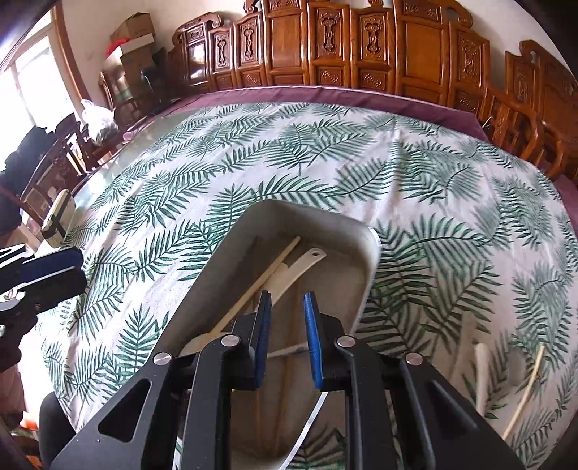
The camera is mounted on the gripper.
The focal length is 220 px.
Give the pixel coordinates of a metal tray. (367,250)
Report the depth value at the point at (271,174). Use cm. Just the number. 31.0
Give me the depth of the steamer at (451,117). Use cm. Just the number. not in frame
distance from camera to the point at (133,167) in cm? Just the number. 44.1
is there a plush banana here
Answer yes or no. no
